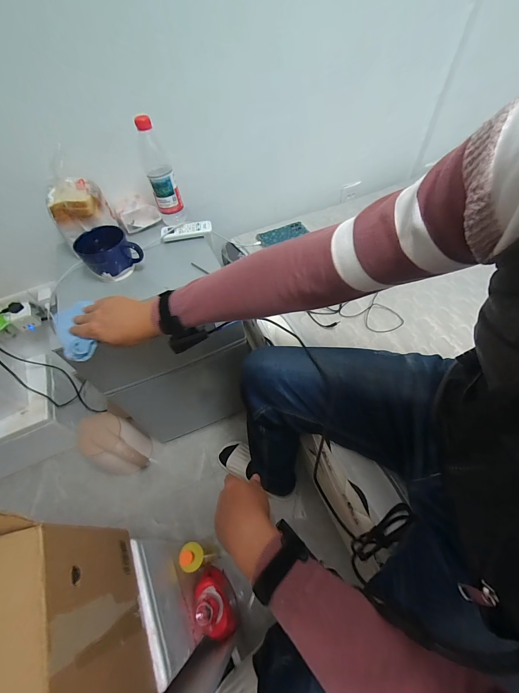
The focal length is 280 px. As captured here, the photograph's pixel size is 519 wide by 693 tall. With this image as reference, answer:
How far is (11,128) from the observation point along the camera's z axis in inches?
22.27

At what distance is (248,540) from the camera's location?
13.69 inches

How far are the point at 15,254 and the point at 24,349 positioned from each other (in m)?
0.38

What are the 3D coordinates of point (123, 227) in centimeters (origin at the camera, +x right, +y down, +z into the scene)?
(-35.0, -30.7, 72.7)

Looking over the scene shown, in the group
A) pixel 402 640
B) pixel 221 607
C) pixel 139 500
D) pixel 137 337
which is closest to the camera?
pixel 402 640

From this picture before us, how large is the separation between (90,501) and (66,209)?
891 mm

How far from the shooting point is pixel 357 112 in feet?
2.80

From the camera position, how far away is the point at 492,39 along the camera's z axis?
0.89 metres

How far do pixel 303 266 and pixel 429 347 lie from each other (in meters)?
0.50

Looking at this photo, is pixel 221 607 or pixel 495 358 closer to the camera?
pixel 495 358

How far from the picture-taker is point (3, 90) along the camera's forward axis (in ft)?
1.65

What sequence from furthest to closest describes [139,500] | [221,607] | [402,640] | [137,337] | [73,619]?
[139,500] > [221,607] > [137,337] > [73,619] > [402,640]

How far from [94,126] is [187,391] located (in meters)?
0.78

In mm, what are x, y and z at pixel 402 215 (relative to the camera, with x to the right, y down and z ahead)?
(133, -122, 263)

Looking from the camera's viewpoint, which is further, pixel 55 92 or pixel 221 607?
pixel 221 607

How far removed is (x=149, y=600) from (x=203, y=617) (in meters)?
0.16

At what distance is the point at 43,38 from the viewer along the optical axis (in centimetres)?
43.2

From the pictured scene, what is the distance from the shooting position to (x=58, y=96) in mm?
522

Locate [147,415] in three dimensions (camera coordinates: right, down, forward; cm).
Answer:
(-40.0, 24.5, 100.2)

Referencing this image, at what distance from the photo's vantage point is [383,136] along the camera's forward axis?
100.4 cm

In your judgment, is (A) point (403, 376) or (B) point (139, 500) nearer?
(A) point (403, 376)

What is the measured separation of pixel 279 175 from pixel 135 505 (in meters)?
1.24

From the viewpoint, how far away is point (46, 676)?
272 mm
